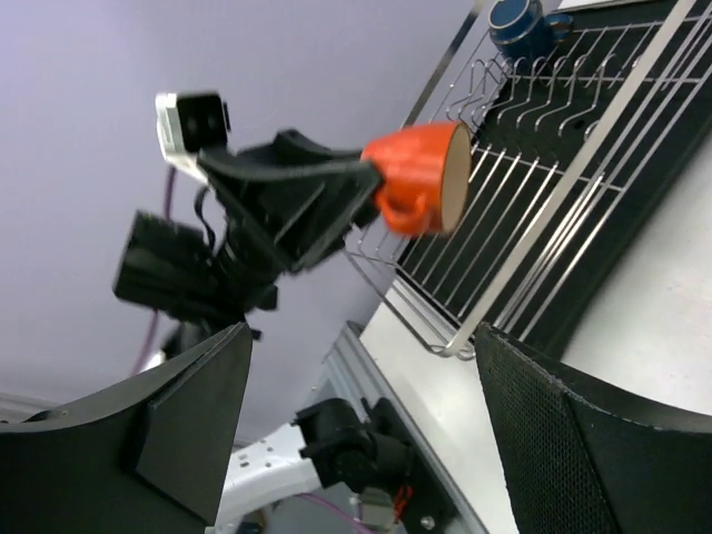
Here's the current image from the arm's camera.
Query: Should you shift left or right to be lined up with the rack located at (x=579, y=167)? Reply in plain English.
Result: To grasp the rack located at (x=579, y=167), the jaws have to slide right.
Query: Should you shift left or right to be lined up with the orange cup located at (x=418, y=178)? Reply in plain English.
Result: To grasp the orange cup located at (x=418, y=178), the jaws have to slide right.
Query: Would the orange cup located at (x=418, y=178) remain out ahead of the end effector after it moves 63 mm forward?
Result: Yes
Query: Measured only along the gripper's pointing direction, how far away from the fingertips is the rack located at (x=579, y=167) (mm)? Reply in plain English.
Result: Looking down the gripper's axis, the fingertips are behind the rack located at (x=579, y=167) by 196 mm.
